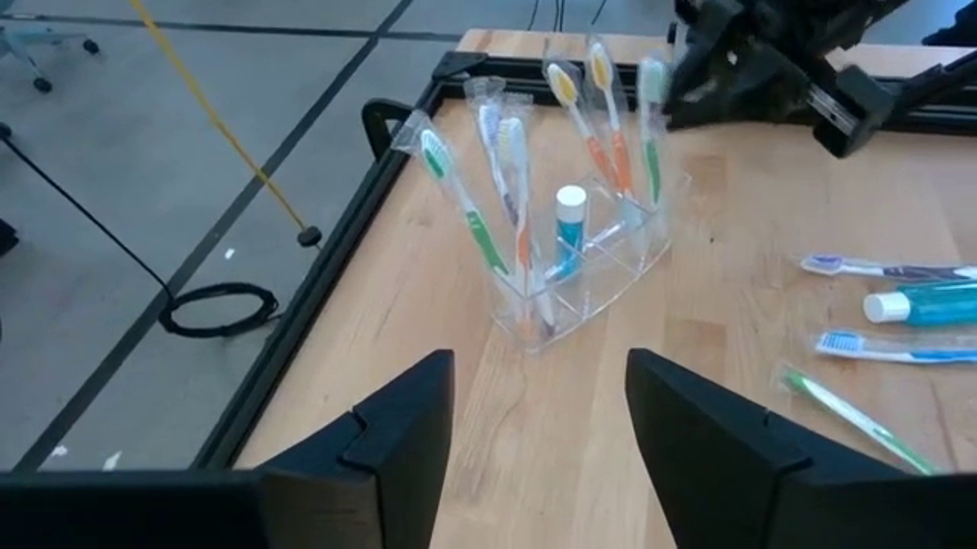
How much should the end effector move right or left, up or down, and forward or back to get to the orange-and-white toothbrush at x=561, y=83? Tell me briefly. -> Go 4.0 cm to the right, 6.8 cm up and 29.7 cm forward.
How far is it from the fingertips to the blue-bristled toothbrush at x=843, y=343? Tell me briefly. -> I estimate 36.3 cm.
